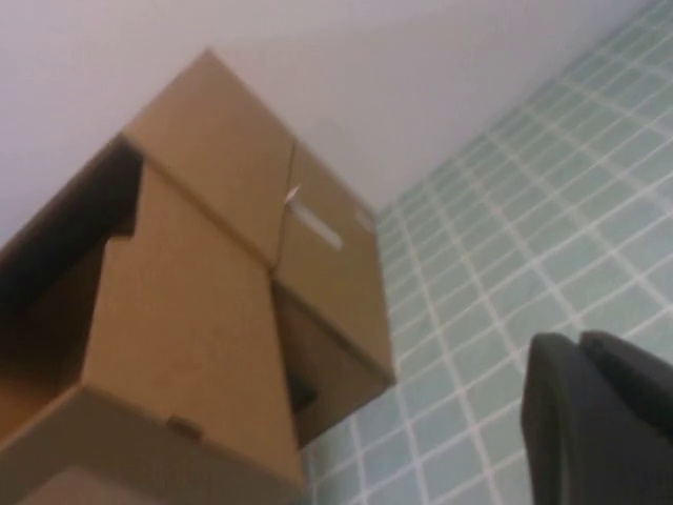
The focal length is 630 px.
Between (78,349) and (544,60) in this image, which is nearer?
(78,349)

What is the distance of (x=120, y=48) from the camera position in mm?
669

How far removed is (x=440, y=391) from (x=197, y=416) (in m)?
0.234

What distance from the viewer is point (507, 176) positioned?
653mm

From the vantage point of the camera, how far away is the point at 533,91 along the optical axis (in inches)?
29.73

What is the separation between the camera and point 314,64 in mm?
709

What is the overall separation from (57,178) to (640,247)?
0.604m

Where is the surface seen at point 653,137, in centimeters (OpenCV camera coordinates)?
(26.4, -10.0, 52.0)

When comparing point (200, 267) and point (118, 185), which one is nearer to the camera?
point (200, 267)

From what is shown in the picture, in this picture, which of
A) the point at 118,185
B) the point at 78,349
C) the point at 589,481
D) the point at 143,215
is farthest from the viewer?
the point at 78,349

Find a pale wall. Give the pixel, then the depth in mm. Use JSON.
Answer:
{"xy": [421, 85], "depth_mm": 738}

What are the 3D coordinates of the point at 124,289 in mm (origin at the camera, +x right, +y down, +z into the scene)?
(-99, 15, 310)

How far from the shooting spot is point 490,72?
2.428 ft

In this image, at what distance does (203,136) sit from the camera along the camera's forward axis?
20.55 inches

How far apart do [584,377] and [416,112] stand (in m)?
0.692

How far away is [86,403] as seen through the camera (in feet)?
0.844

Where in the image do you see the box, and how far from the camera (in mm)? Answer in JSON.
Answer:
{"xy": [199, 284], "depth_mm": 373}

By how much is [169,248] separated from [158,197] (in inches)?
1.90

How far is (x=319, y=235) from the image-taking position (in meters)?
0.598
